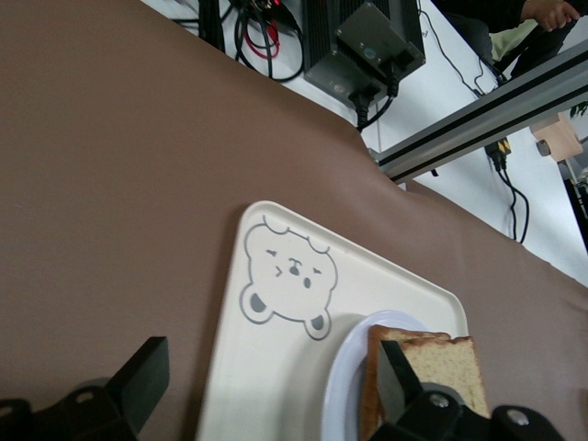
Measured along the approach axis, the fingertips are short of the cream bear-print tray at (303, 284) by 0.181 metres.
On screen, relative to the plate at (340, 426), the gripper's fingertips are higher.
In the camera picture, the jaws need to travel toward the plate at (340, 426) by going down.
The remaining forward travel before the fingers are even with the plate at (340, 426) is 0.109 metres.
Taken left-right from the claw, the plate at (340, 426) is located 0.045 metres to the right.
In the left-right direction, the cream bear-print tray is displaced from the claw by 0.017 metres to the right.
